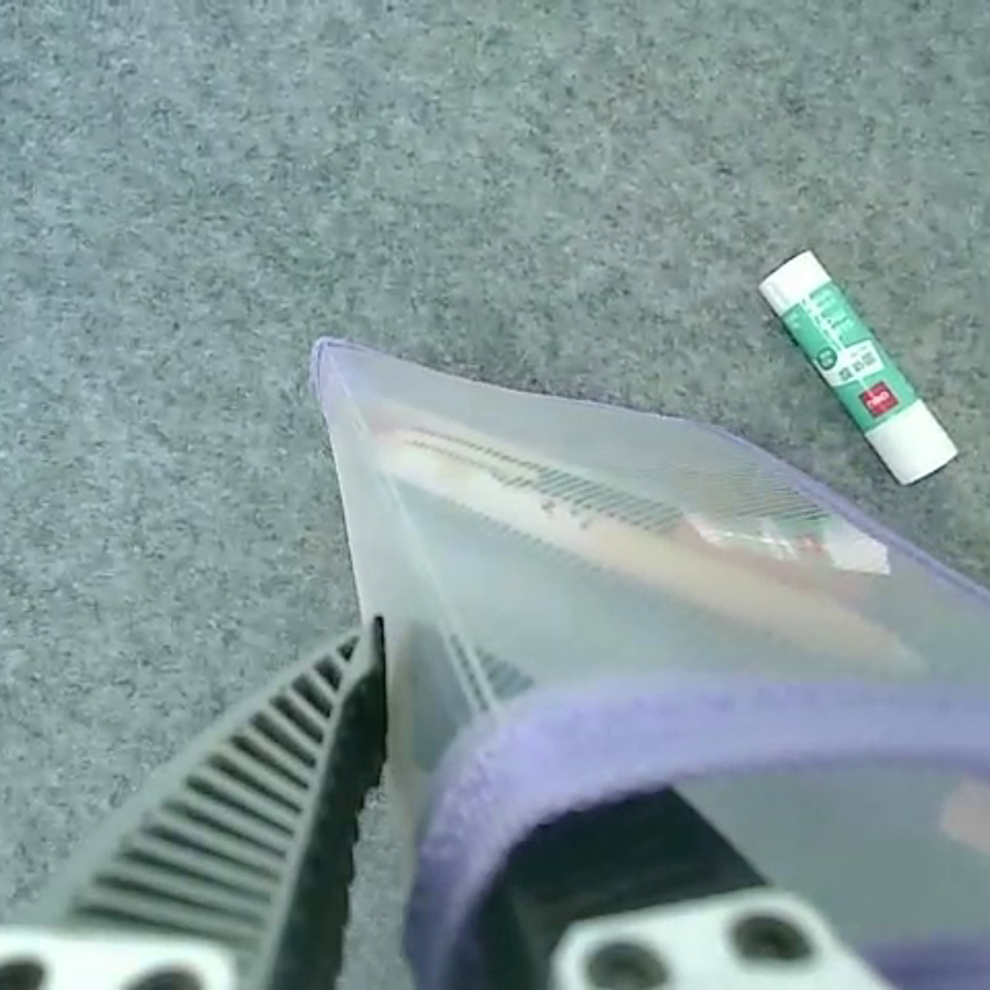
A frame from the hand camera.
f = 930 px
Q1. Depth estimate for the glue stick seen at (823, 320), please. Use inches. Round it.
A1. 12 in

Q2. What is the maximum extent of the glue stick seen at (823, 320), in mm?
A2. 80 mm

